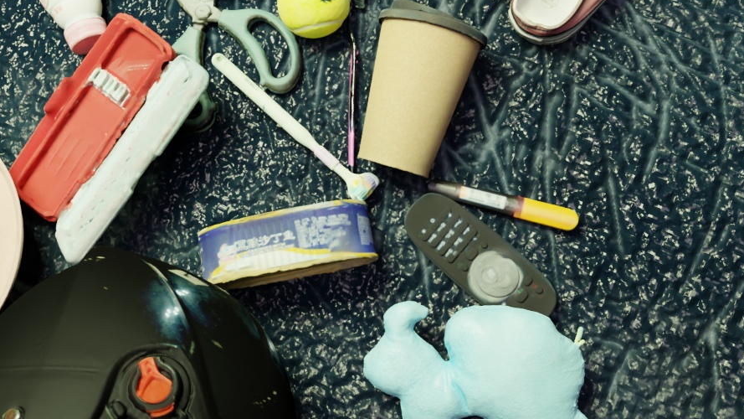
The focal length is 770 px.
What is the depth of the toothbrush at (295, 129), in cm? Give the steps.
Edges: (220, 52), (369, 196)
True size across the view ≈ 18.2 cm
Size in pixels = √((369 − 220)² + (196 − 52)²) = 207 px
Distance from the camera = focal length × true size ÷ size in pixels = 770 × 18.2 ÷ 207 = 67.7 cm
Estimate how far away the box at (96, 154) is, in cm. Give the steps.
Edges: (167, 42), (41, 216)
True size across the view ≈ 19.4 cm
Size in pixels = √((167 − 41)² + (216 − 42)²) = 215 px
Distance from the camera = focal length × true size ÷ size in pixels = 770 × 19.4 ÷ 215 = 69.5 cm
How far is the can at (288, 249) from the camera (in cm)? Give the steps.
Edges: (200, 259), (371, 228)
True size across the view ≈ 14.4 cm
Size in pixels = √((371 − 200)² + (259 − 228)²) = 174 px
Distance from the camera = focal length × true size ÷ size in pixels = 770 × 14.4 ÷ 174 = 63.7 cm
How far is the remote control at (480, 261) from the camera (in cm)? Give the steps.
Edges: (415, 201), (548, 315)
True size across the view ≈ 14.3 cm
Size in pixels = √((548 − 415)² + (315 − 201)²) = 175 px
Distance from the camera = focal length × true size ÷ size in pixels = 770 × 14.3 ÷ 175 = 62.9 cm
